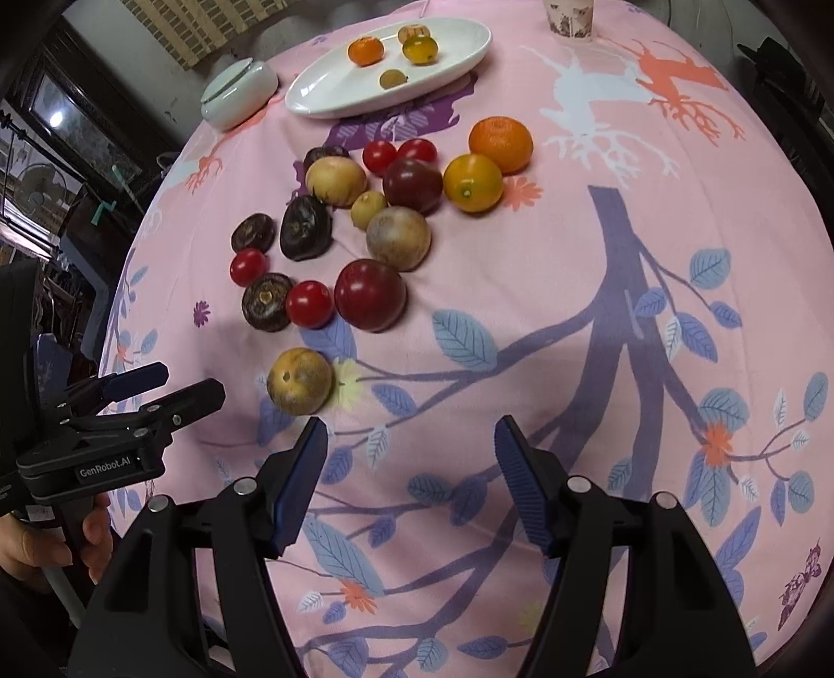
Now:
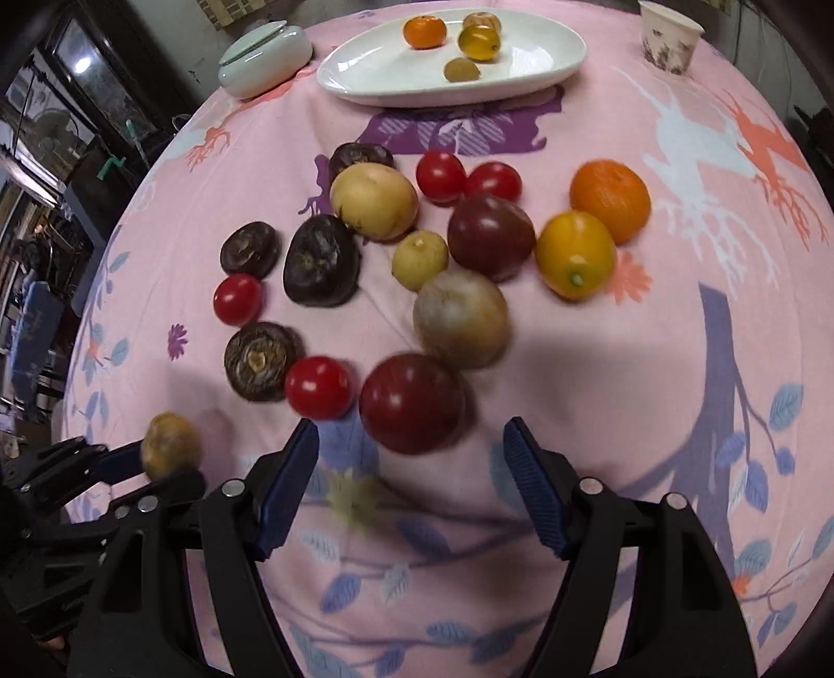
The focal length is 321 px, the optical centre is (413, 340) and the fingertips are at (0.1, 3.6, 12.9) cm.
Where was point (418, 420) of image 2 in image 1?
[373, 298]
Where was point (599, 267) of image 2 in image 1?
[484, 183]
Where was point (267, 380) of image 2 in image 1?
[273, 310]
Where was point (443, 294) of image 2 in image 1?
[380, 220]
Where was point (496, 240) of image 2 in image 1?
[412, 184]
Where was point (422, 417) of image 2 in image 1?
[376, 296]
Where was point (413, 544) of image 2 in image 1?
[386, 405]
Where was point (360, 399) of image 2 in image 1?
[334, 294]
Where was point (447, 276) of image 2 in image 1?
[383, 211]
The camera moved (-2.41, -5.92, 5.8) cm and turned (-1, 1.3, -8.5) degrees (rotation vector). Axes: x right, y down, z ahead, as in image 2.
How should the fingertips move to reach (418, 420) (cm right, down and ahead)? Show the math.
In image 1: (373, 298)
Lens distortion: small
With the camera's turn undone = (373, 298) rotated by (1, -1.3, 8.5) degrees = (373, 286)
Shift in y = 286 - 420 = -134 px
Pixels from centre = 286 - 340 = -54 px
Depth = (focal length × move down - pixels from centre × move ahead) / shift = (321 × (-5.92) - (-54) × 5.8) / (-134) = (-1900.32 - (-313.2)) / (-134) = -1587.12 / (-134) = 11.8 cm
Right of the camera = (x - centre x) × depth / focal length = (418 - 413) × 11.8 / 321 = 0.2 cm
Down from the camera = (y - centre y) × depth / focal length = (420 - 340) × 11.8 / 321 = 2.9 cm
Offset = (right, down, depth) - fingertips = (0.2, 2.9, 11.8) - (0.1, 3.6, 12.9) = (0.1, -0.7, -1.1) cm
If I closed now, would that point be between the fingertips? yes
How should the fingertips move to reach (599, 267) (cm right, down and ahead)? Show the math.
In image 1: (484, 183)
Lens distortion: too large to triangulate
Depth ≈ 11.1 cm
Right of the camera ≈ 7.5 cm
Down from the camera ≈ -2.9 cm
Offset = (right, down, depth) - fingertips = (7.5, -2.9, 11.1) - (0.1, 3.6, 12.9) = (7.4, -6.5, -1.8) cm
If I closed now, would that point be between the fingertips? no
